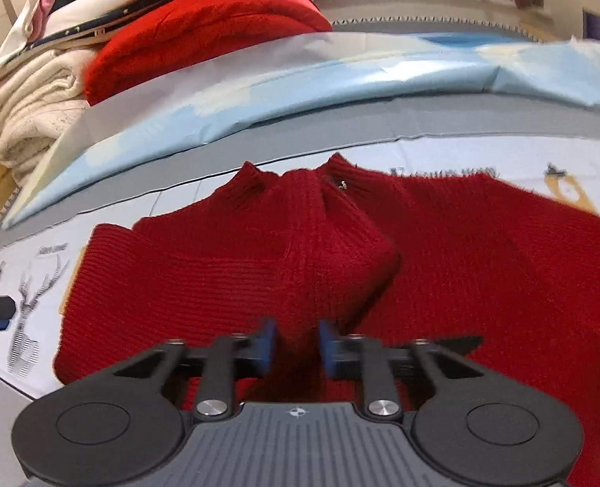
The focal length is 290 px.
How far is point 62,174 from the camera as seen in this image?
515 millimetres

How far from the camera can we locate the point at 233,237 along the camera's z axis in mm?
263

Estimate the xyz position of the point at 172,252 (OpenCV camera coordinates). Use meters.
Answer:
(-0.117, 0.008, 0.251)

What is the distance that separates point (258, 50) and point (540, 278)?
567 millimetres

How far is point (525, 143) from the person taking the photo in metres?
0.279

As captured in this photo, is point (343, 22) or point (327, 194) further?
point (343, 22)

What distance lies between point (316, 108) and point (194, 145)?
0.202 m

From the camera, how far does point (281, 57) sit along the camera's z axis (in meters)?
0.479

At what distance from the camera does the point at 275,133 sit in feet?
1.290

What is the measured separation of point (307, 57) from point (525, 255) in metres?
0.496

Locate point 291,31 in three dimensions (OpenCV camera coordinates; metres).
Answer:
(-0.015, -0.403, 0.447)

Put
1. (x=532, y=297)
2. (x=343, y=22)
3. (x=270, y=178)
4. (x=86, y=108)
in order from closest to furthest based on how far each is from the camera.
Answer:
(x=532, y=297)
(x=270, y=178)
(x=86, y=108)
(x=343, y=22)

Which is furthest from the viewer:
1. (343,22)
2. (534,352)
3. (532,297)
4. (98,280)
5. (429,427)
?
(343,22)

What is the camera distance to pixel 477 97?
360 millimetres

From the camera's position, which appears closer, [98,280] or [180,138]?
[98,280]

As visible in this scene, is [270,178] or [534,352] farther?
[270,178]

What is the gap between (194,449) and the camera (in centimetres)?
4.2

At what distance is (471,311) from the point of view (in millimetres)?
174

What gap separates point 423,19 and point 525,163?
0.860 metres

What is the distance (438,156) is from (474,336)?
21.0 cm

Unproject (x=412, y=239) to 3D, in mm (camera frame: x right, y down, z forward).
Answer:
(90, -4, 221)

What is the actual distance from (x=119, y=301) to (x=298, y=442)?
0.231 meters

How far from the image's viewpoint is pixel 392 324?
7.22 inches
